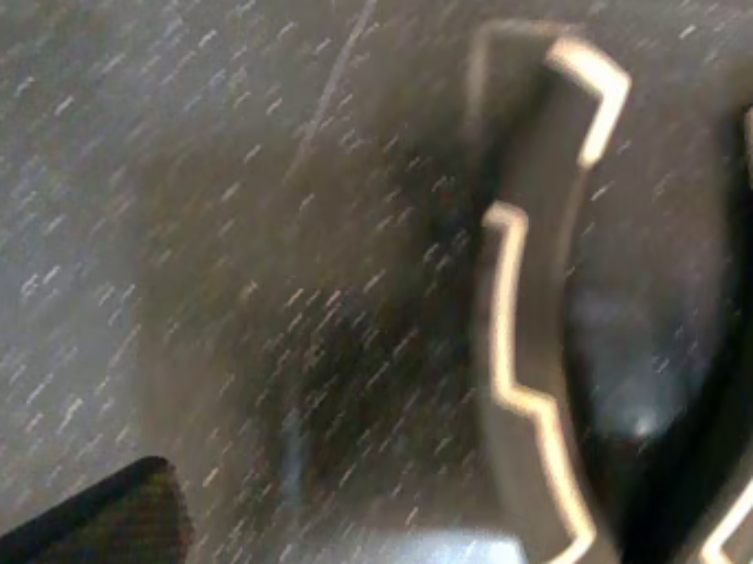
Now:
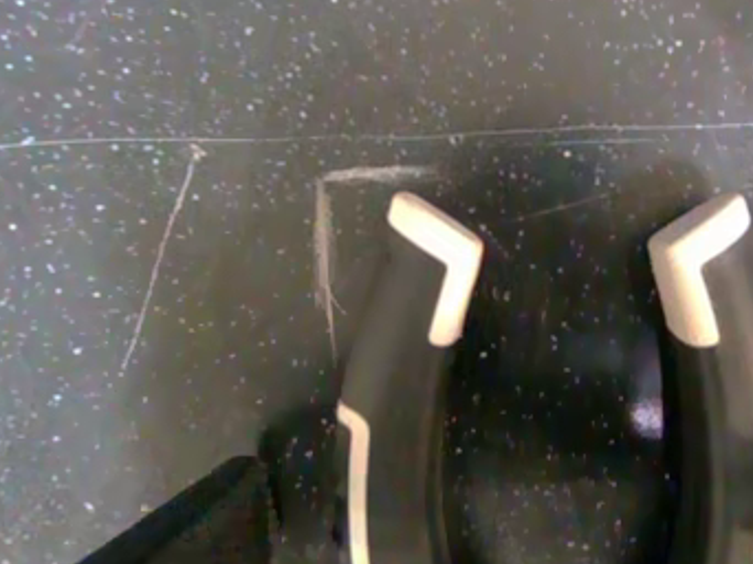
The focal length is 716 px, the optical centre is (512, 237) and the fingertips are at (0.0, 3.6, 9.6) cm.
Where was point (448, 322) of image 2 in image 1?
[597, 144]
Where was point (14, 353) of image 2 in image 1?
[198, 148]
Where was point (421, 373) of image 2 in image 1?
[566, 189]
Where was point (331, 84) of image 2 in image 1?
out of view
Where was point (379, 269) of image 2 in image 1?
[539, 98]
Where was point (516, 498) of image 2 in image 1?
[613, 318]
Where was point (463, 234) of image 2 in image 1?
[618, 72]
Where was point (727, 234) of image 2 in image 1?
out of view
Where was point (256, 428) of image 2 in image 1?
[402, 233]
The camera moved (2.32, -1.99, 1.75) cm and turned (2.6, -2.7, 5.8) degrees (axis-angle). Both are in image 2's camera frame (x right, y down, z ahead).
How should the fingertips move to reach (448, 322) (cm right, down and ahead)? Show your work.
Match in image 1: (597, 144)
Lens distortion: small
Without the rotation = (597, 144) rotated by (-2.6, 2.7, -5.8) degrees = (623, 167)
Disparity in x = 623 - 448 = 175 px
Pixels from centre = 623 - 512 = 111 px
Depth = (focal length * move right - pixels from centre * move ahead) / disparity = (716 * 2.32 - 111 * 1.75) / 175 = (1661.12 - 194.25) / 175 = 1466.87 / 175 = 8.4 cm
Right of the camera = (x - centre x) * depth / focal length = (448 - 512) * 8.4 / 716 = -0.8 cm
Down from the camera = (y - centre y) * depth / focal length = (322 - 237) * 8.4 / 716 = 1.0 cm
Offset = (right, down, depth) - fingertips = (-0.8, 1.0, 8.4) - (0.0, 3.6, 9.6) = (-0.8, -2.6, -1.2) cm
Between the fingers? no
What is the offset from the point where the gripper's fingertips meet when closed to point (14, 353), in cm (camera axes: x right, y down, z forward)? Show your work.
Match in image 1: (198, 148)
Lens distortion: small
Without the rotation = (198, 148) rotated by (-2.6, 2.7, -5.8) degrees = (233, 212)
Disparity in x = 233 - 14 = 219 px
Pixels from centre = 233 - 512 = -279 px
Depth = (focal length * move right - pixels from centre * move ahead) / disparity = (716 * 2.32 - (-279) * 1.75) / 219 = (1661.12 - (-488.25)) / 219 = 2149.37 / 219 = 9.8 cm
Right of the camera = (x - centre x) * depth / focal length = (14 - 512) * 9.8 / 716 = -6.8 cm
Down from the camera = (y - centre y) * depth / focal length = (353 - 237) * 9.8 / 716 = 1.6 cm
Offset = (right, down, depth) - fingertips = (-6.8, 1.6, 9.8) - (0.0, 3.6, 9.6) = (-6.8, -2.0, 0.2) cm
Between the fingers? no
